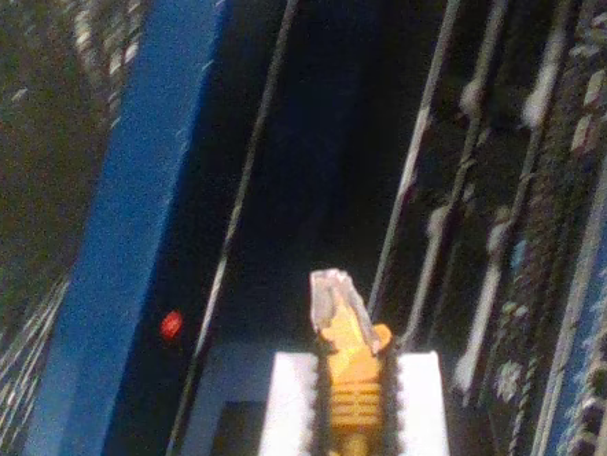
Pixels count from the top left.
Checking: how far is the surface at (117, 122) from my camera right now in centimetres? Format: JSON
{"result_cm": 35.9}

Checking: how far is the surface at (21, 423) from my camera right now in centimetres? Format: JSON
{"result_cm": 35.9}

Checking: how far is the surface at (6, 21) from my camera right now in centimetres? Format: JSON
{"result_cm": 30.8}

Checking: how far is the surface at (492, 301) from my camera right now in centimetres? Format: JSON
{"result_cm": 33.6}

